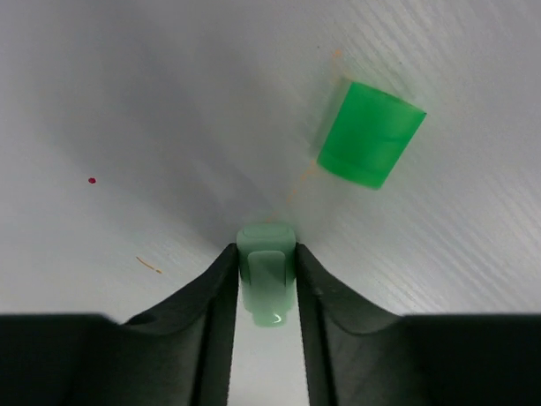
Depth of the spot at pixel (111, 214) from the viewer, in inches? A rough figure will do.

around 6 in

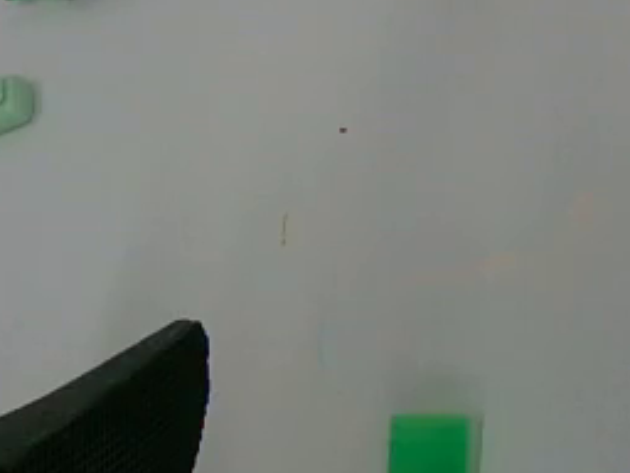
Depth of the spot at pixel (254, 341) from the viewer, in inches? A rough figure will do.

around 14 in

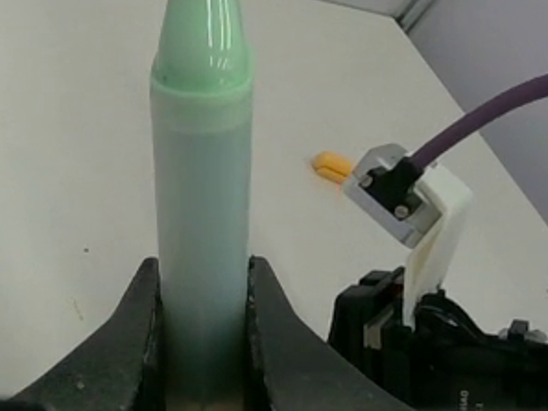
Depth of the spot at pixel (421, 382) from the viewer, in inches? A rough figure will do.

around 12 in

